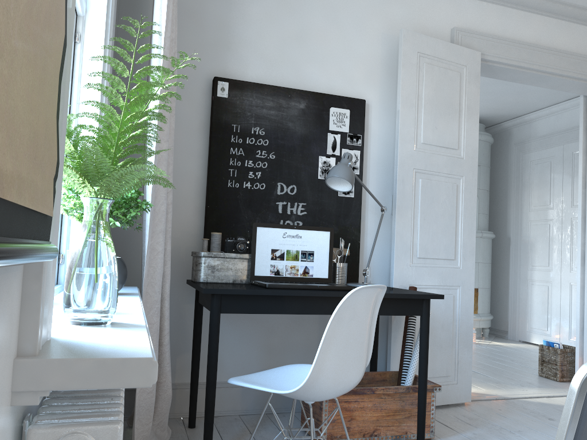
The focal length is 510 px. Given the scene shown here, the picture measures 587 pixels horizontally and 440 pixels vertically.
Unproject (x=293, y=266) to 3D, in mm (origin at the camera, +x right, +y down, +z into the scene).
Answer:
(-1, 191, 2639)

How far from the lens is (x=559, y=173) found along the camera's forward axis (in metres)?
5.82

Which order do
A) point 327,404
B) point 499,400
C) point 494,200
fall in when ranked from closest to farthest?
point 327,404 → point 499,400 → point 494,200

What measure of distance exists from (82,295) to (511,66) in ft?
11.5

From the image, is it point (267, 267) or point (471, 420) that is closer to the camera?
point (267, 267)

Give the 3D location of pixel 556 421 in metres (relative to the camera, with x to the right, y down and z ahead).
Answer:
(1.57, 1.15, 3.04)

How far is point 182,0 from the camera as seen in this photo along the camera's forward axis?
9.51 feet

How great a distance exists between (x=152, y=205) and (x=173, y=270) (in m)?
1.11

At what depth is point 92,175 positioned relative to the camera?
101 centimetres

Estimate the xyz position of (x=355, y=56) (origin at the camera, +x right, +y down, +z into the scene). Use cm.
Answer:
(39, -110, 322)

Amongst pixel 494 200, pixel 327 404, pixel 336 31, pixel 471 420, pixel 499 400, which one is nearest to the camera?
pixel 327 404

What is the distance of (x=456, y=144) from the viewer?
10.9ft

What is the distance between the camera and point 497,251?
22.3 ft

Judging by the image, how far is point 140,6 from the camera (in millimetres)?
2825

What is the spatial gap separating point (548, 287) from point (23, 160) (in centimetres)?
631

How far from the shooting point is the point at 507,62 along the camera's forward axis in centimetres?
355

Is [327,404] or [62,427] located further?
[327,404]

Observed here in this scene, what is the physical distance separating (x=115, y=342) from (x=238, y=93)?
2306 millimetres

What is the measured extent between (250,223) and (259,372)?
42.0 inches

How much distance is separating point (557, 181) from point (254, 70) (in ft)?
14.2

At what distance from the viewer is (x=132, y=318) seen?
1140mm

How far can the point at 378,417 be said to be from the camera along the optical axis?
2.52 metres

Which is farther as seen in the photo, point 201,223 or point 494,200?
point 494,200
